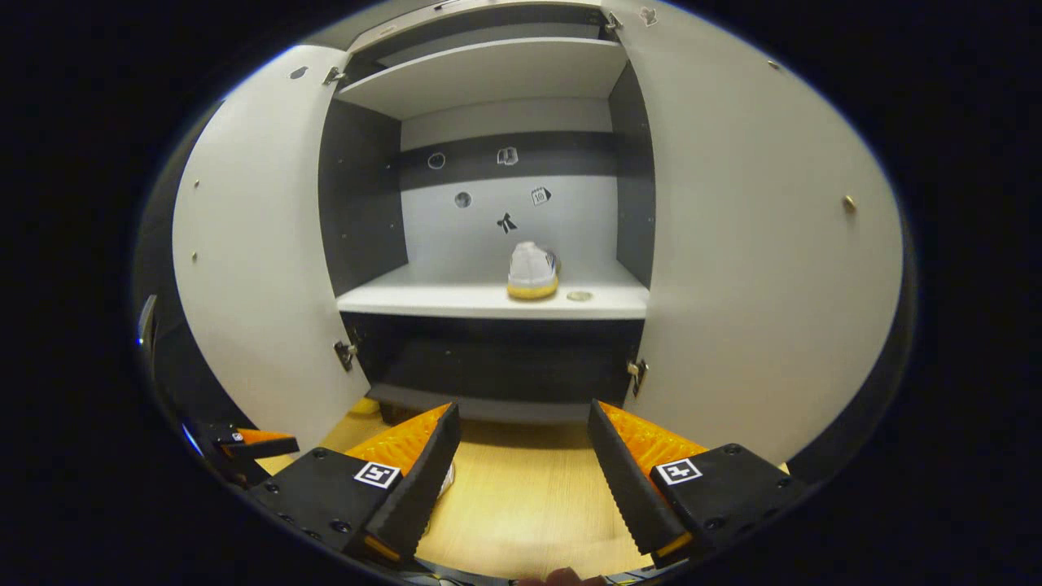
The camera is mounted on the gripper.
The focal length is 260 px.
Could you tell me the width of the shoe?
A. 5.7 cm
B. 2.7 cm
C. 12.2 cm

A.

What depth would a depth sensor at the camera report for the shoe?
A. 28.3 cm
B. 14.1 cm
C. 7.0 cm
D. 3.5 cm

A.

